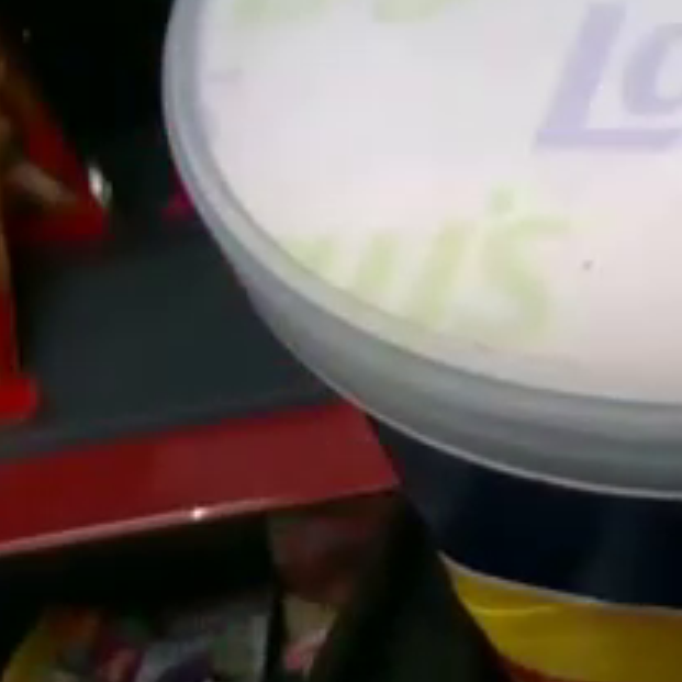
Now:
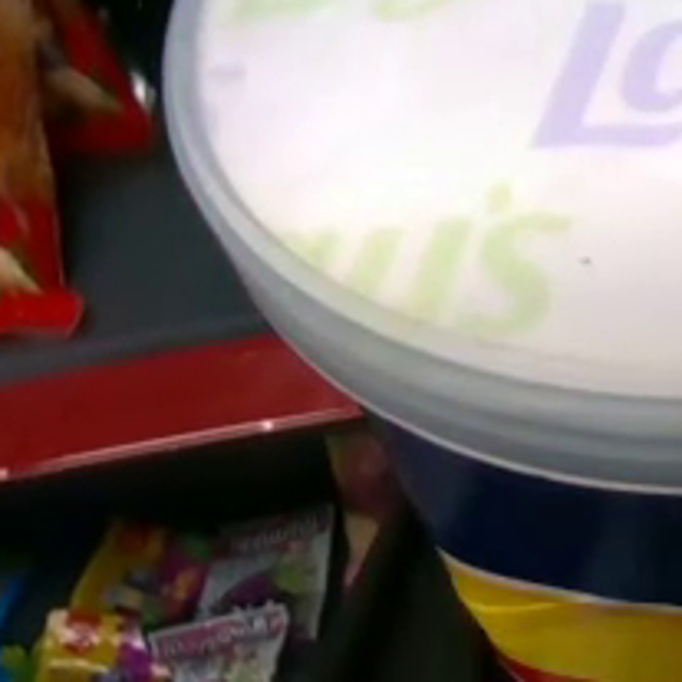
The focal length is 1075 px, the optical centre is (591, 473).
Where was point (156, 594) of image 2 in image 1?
[89, 677]
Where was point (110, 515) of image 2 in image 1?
[42, 601]
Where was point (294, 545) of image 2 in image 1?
[231, 626]
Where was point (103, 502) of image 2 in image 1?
[38, 584]
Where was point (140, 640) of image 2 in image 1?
out of view
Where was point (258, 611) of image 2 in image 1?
out of view
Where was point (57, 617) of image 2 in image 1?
out of view
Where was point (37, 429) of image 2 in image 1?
out of view
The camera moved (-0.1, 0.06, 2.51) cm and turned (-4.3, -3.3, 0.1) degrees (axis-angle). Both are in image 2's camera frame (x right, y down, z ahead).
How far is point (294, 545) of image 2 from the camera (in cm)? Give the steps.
Same point in image 1: (231, 626)
Lens distortion: small
Without the rotation = (231, 626) rotated by (4.3, 3.3, -0.1) degrees = (301, 543)
Parallax in x = 301 − 294 = 7 px, too small to triangulate
Estimated depth ≈ 86.6 cm
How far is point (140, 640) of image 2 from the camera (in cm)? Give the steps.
Same point in image 1: out of view, so can't triangulate
Estimated depth ≈ 80.4 cm
